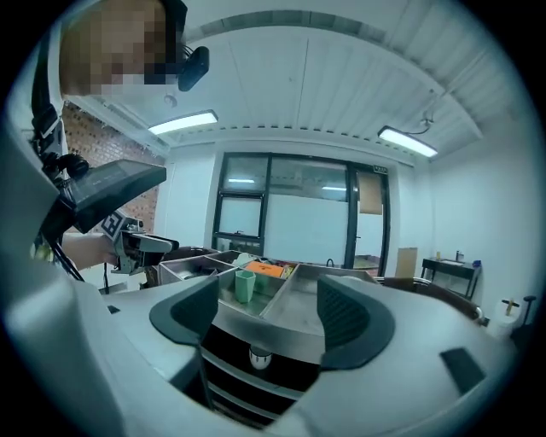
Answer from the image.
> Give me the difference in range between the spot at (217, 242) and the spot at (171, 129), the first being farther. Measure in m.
1.01 meters, approximately.
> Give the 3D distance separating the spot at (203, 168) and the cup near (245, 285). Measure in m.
Estimated: 2.46 meters.
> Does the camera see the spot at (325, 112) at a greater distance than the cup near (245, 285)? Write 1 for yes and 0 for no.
1
